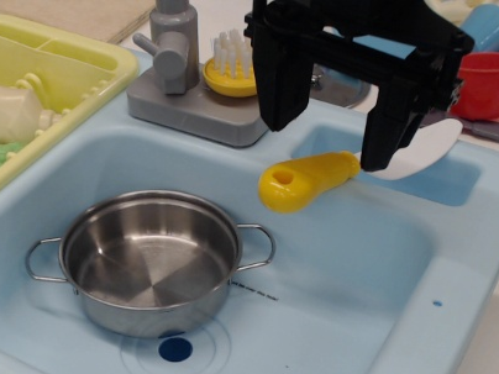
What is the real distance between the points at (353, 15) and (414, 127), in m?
0.064
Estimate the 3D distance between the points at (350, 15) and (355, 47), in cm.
2.4
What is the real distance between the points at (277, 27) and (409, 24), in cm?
5.7
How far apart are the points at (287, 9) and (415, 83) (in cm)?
6.9
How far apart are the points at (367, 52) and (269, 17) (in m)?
0.046
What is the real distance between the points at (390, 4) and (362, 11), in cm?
1.6
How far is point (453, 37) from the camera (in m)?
0.287
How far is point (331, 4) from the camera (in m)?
0.297
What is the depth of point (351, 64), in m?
0.317
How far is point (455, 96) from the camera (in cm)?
30.1
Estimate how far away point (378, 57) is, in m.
0.312
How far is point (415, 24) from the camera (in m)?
0.294
